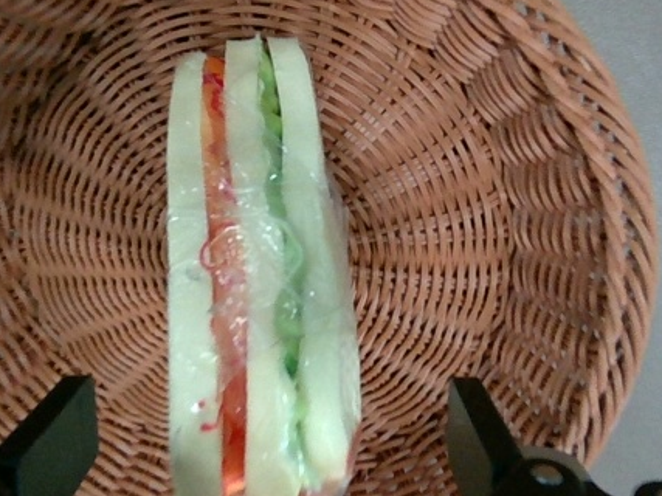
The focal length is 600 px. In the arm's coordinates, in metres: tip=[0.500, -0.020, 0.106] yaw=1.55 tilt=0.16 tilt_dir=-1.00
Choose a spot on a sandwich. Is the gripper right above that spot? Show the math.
Sandwich: at (259, 296)
Going straight down, the gripper lands at: (277, 386)
Gap right in the picture: about -0.005 m
Gap up in the picture: about 0.025 m
Picture right, in the arm's axes = (cos(yaw), sin(yaw)) = (cos(1.55), sin(1.55)) = (0.021, 1.000)
Picture up, in the arm's axes = (-sin(yaw), cos(yaw)) = (-1.000, 0.021)
Move = gap right * picture right + gap up * picture up = -0.005 * (0.021, 1.000) + 0.025 * (-1.000, 0.021) = (-0.025, -0.004) m
New position = tip + move = (0.500, -0.020) + (-0.025, -0.004) = (0.475, -0.024) m
Length of the move = sqrt((-0.025)^2 + (-0.004)^2) = 0.025 m
Lined up (within 0.02 m)? 0.025 >= 0.02, so no
